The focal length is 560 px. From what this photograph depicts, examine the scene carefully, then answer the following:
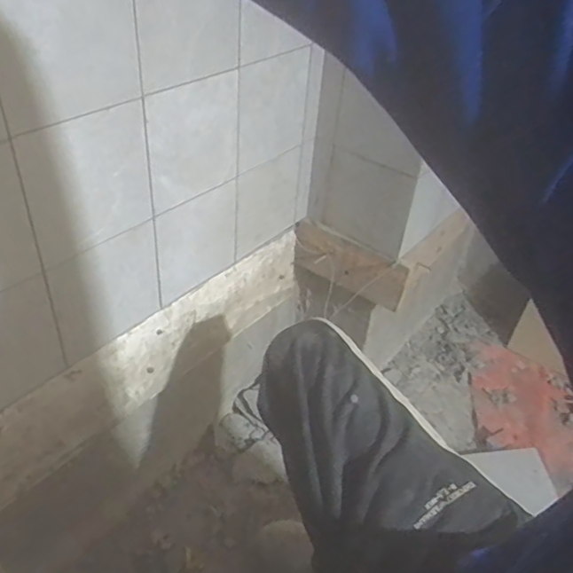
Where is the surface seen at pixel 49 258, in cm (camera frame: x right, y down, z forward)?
(-24.5, -2.9, 57.6)

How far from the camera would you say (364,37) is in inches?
6.93

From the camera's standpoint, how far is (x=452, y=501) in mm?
576

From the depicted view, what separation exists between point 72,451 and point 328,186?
1.716 ft

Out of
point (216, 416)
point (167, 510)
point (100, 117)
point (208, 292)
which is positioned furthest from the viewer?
point (216, 416)

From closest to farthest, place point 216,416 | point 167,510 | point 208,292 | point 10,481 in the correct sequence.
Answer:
point 10,481
point 208,292
point 167,510
point 216,416

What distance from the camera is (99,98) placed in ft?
1.767

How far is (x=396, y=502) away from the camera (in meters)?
0.582

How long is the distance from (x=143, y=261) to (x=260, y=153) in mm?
220

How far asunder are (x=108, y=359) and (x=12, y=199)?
0.886ft

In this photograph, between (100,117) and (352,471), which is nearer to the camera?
(100,117)

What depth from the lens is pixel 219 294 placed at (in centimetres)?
84.2

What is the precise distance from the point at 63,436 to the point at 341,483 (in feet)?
1.171

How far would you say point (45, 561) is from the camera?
84.0cm

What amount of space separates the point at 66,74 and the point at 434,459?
527mm

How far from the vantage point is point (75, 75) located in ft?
1.677

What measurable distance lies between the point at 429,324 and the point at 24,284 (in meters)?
0.907

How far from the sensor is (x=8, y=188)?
1.659 feet

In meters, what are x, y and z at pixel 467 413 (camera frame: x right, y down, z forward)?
(0.356, 0.251, 1.103)

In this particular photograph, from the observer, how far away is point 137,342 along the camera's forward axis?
2.446 feet

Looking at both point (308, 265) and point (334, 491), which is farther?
point (308, 265)

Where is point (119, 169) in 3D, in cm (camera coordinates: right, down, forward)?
(-17.7, -12.4, 59.2)

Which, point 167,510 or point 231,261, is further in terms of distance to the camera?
point 167,510
